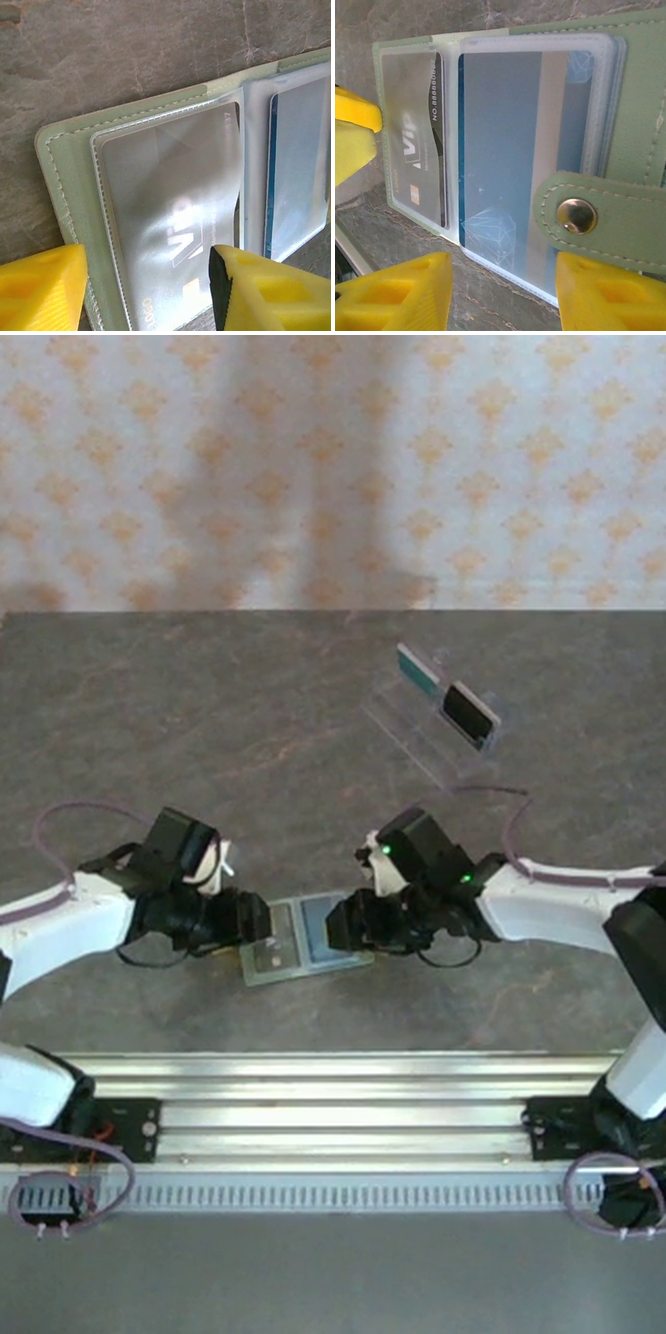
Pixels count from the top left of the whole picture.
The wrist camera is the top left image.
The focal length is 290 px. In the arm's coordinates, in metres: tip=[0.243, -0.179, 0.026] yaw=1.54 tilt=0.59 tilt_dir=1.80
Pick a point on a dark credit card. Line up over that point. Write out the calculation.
Dark credit card: at (170, 197)
Spot straight below the gripper: (135, 248)
Error right in the image ~ 0.014 m
Error up in the image ~ 0.016 m
Image right, in the arm's axes = (cos(yaw), sin(yaw)) = (cos(1.54), sin(1.54)) = (0.031, 1.000)
Image up, in the arm's axes = (-sin(yaw), cos(yaw)) = (-1.000, 0.031)
Move = error right * image right + error up * image up = 0.014 * (0.031, 1.000) + 0.016 * (-1.000, 0.031) = (-0.016, 0.014) m
Goal = tip + move = (0.243, -0.179) + (-0.016, 0.014) = (0.227, -0.165) m
Distance to move = sqrt((-0.016)**2 + 0.014**2) = 0.021 m
Lined up to begin with (within 0.02 m)? 0.021 >= 0.02, so no
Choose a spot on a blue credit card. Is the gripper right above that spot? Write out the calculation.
Blue credit card: at (297, 167)
Spot straight below the gripper: (135, 248)
Error right in the image ~ 0.086 m
Error up in the image ~ 0.012 m
Image right, in the arm's axes = (cos(yaw), sin(yaw)) = (cos(1.54), sin(1.54)) = (0.031, 1.000)
Image up, in the arm's axes = (-sin(yaw), cos(yaw)) = (-1.000, 0.031)
Move = error right * image right + error up * image up = 0.086 * (0.031, 1.000) + 0.012 * (-1.000, 0.031) = (-0.009, 0.086) m
Goal = tip + move = (0.243, -0.179) + (-0.009, 0.086) = (0.234, -0.093) m
Distance to move = sqrt((-0.009)**2 + 0.086**2) = 0.086 m
Lined up (within 0.02 m)? 0.086 >= 0.02, so no
